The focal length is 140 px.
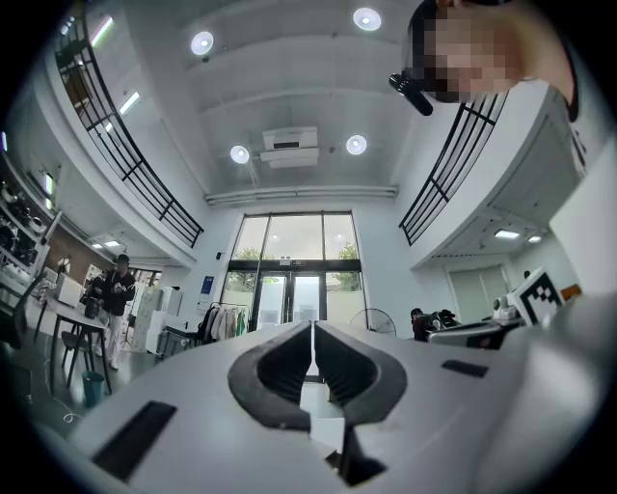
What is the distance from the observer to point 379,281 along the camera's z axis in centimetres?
320.5

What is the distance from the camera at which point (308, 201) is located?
4342mm

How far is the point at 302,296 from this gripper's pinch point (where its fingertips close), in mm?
3446

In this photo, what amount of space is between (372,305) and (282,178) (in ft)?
15.826

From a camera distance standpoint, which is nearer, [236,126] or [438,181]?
[438,181]

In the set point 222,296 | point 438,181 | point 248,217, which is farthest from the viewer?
point 248,217

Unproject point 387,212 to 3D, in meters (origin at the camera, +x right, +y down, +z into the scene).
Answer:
(2.396, -1.109, 4.225)

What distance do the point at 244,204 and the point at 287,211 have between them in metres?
1.548

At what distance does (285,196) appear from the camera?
14.387 feet

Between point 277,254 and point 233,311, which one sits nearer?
point 233,311

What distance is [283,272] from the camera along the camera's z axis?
3662 millimetres

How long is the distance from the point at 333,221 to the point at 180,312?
16.537 ft

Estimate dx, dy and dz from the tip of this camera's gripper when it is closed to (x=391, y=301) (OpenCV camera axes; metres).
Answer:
(1.819, 1.163, 2.829)

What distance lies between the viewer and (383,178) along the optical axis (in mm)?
4381

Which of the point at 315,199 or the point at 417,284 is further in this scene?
the point at 315,199

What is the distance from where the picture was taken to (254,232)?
14.296 ft

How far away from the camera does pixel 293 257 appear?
12.675ft

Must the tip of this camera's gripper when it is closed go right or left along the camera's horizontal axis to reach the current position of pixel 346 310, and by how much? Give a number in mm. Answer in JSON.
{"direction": "right", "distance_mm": 810}

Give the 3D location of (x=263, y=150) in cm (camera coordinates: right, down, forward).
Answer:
(-154.0, -318.3, 408.6)

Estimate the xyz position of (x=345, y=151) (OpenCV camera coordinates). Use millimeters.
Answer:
(1100, -3065, 4090)

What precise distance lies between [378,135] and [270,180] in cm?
387.0

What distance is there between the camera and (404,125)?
9.072 ft

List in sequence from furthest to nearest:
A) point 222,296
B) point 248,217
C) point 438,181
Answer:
point 248,217, point 222,296, point 438,181

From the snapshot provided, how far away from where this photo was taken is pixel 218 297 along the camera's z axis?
10.526 ft

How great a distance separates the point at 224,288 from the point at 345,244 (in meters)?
3.528

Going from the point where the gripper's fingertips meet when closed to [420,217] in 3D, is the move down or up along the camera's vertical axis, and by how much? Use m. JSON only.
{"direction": "up", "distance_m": 0.786}

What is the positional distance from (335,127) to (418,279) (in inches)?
188.39
